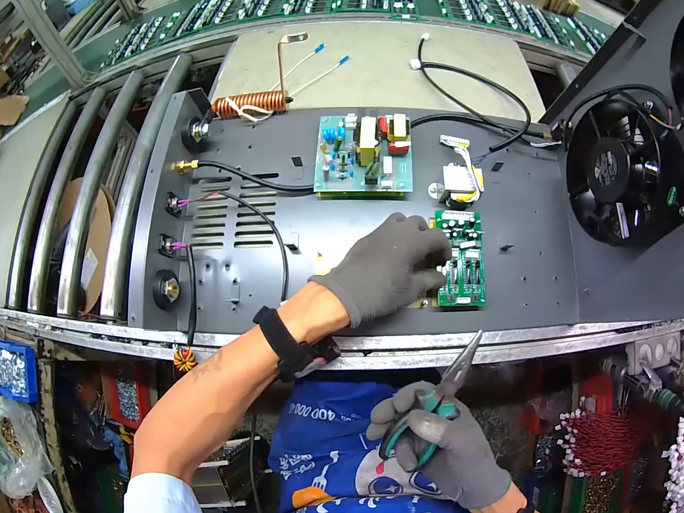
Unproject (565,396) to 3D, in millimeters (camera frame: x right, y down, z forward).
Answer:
(712, 454, 782)

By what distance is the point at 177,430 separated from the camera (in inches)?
8.89

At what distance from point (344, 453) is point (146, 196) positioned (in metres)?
0.424

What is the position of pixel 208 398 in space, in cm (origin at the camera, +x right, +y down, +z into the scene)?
(-11.8, 11.8, 24.0)

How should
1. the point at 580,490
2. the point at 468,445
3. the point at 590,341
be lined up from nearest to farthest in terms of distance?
the point at 468,445 → the point at 590,341 → the point at 580,490

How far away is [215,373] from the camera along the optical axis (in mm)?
255

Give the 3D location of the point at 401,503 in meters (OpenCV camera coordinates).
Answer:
(0.056, 0.277, 0.280)

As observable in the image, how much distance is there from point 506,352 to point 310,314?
0.251 meters

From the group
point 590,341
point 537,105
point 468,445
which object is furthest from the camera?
point 537,105

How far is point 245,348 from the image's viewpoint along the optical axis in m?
0.269

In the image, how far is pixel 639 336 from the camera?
1.087 feet

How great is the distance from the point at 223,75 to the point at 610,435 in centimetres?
116.9

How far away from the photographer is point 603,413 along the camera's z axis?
1.753 feet

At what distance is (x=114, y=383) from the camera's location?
2.267 feet

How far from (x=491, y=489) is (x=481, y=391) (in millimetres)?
911

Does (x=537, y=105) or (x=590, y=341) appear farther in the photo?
(x=537, y=105)

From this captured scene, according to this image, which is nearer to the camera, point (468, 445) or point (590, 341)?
point (468, 445)

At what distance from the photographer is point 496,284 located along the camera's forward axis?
0.367 m

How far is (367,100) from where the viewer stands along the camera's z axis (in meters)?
0.461

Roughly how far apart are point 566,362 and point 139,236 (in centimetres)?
110.6

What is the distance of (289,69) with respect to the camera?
1.663ft

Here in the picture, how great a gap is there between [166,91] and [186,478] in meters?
0.667
